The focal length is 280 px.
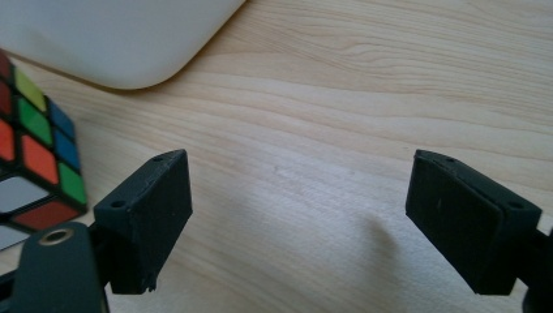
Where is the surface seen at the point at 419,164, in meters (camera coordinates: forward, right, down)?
(0.087, 0.044, 0.003)

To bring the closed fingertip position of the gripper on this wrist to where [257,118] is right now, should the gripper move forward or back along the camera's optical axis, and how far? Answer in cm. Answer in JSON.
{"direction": "forward", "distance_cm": 3.0}

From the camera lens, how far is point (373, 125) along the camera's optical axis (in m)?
0.139

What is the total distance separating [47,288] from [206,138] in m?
0.095

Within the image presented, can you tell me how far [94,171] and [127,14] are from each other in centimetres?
6.9

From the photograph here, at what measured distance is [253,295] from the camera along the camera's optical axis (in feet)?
0.331

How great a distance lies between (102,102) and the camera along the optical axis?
149mm

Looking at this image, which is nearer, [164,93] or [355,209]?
[355,209]

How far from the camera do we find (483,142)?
0.437ft

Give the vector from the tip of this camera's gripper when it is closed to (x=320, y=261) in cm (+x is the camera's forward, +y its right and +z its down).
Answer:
(-0.6, 0.8, 3.3)

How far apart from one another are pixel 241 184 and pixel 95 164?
6.9 centimetres

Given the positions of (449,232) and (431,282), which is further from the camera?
(431,282)

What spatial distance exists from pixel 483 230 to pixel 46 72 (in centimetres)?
21.3

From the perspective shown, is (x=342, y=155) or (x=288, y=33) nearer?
(x=342, y=155)

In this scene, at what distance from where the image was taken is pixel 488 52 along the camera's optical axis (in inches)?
6.51

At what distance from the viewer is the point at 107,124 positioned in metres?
0.141

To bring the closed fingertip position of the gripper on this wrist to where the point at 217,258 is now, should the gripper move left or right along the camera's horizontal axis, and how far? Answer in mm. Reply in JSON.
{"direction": "left", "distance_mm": 31}

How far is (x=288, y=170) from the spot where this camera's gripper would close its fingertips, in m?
0.015

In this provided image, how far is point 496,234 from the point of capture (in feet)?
0.201

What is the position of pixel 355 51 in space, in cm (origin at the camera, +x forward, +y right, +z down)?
(16.7, 4.7, -6.2)

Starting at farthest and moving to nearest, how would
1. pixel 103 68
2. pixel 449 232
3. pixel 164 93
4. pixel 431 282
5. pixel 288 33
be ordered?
pixel 288 33
pixel 164 93
pixel 103 68
pixel 431 282
pixel 449 232

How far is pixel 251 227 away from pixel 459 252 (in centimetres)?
7.1

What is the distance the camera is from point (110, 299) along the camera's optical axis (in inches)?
3.89

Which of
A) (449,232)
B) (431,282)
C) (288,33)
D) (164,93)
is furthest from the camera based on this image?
(288,33)

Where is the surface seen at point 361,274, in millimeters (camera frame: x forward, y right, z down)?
(104, 32, 44)

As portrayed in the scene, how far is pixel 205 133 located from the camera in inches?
5.41

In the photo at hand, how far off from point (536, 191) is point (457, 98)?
5.5 cm
